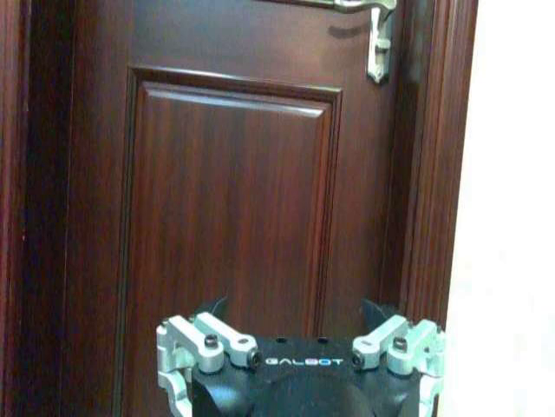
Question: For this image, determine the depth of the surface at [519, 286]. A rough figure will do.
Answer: Approximately 0.49 meters.

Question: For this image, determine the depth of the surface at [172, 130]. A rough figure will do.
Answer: Approximately 0.59 meters.

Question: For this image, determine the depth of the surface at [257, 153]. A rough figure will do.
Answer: Approximately 0.59 meters.

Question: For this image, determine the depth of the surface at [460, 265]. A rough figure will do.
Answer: Approximately 0.49 meters.

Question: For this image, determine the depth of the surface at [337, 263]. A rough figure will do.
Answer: Approximately 0.60 meters.

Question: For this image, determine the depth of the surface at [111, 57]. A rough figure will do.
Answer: Approximately 0.58 meters.

